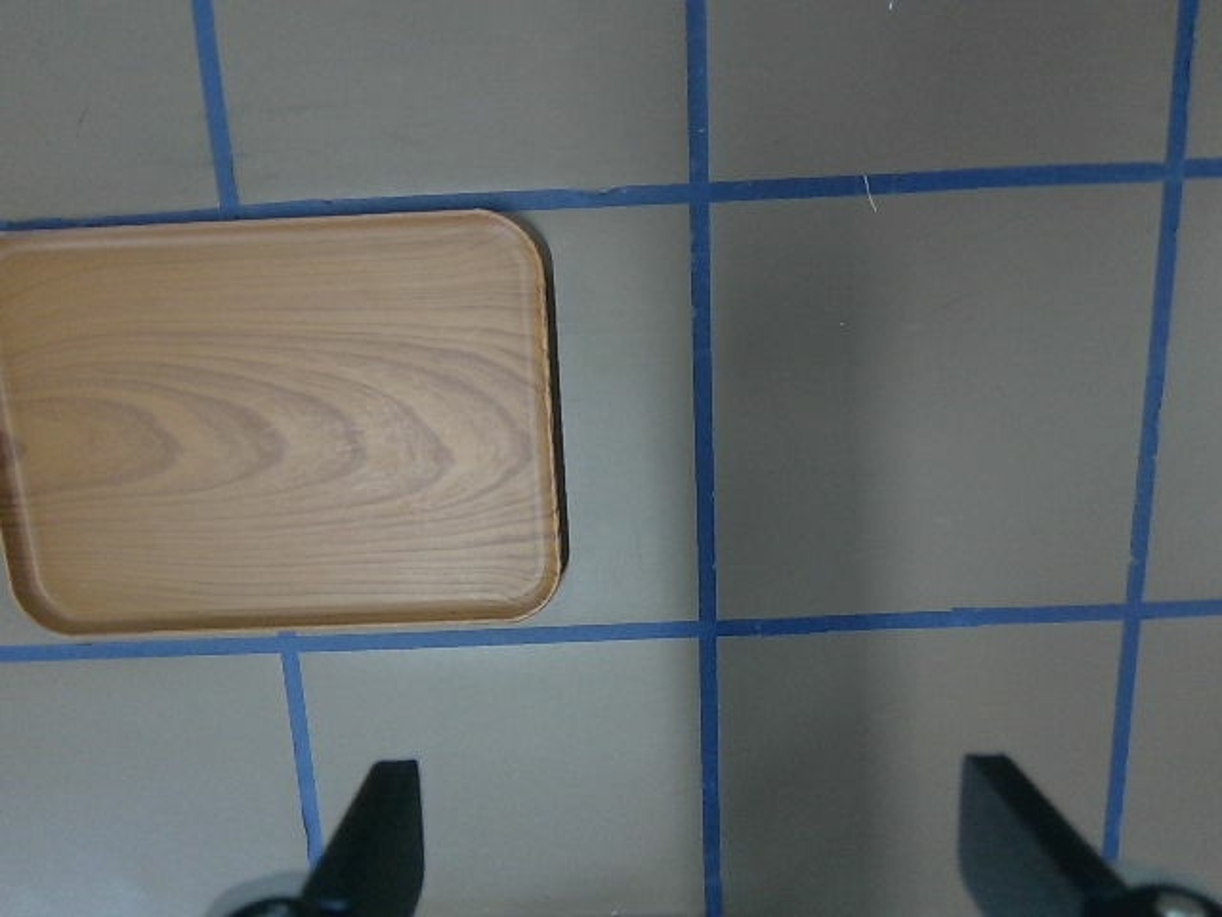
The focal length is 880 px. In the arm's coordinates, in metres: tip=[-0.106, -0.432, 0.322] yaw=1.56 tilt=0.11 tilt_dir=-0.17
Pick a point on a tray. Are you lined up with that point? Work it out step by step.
Tray: pixel (277, 421)
Spot straight below the gripper: (649, 438)
Error right in the image: about -0.201 m
Error up in the image: about 0.012 m
Image right, in the arm's axes = (cos(yaw), sin(yaw)) = (cos(1.56), sin(1.56)) = (0.011, 1.000)
Image up, in the arm's axes = (-sin(yaw), cos(yaw)) = (-1.000, 0.011)
Move = error right * image right + error up * image up = -0.201 * (0.011, 1.000) + 0.012 * (-1.000, 0.011) = (-0.014, -0.201) m
Target = tip + move = (-0.106, -0.432) + (-0.014, -0.201) = (-0.120, -0.633) m
Length of the move = sqrt((-0.014)^2 + (-0.201)^2) = 0.201 m
Lined up (within 0.02 m)? 0.201 >= 0.02, so no
